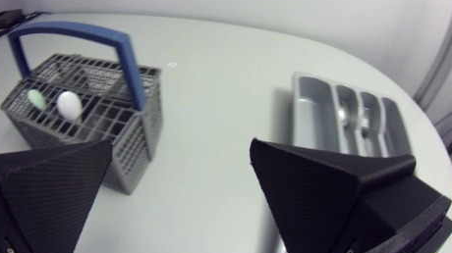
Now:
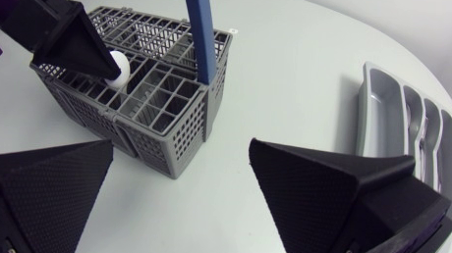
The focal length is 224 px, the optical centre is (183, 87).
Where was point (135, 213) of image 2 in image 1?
[101, 226]
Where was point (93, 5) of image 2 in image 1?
[49, 53]
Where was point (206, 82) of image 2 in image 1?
[139, 109]
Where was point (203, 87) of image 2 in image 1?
[137, 113]
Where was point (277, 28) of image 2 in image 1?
[212, 57]
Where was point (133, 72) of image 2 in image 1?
[83, 107]
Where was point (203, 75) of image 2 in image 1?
[136, 104]
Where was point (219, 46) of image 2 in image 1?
[153, 80]
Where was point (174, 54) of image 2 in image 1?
[115, 90]
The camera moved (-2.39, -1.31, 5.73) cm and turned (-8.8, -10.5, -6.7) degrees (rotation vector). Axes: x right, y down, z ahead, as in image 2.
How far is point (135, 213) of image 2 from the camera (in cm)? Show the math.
Match in image 1: (101, 226)
Lens distortion: too large to triangulate
Estimated depth ≈ 23.2 cm
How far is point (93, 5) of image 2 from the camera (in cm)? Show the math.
Match in image 1: (49, 53)
Lens distortion: too large to triangulate
Estimated depth ≈ 58.2 cm
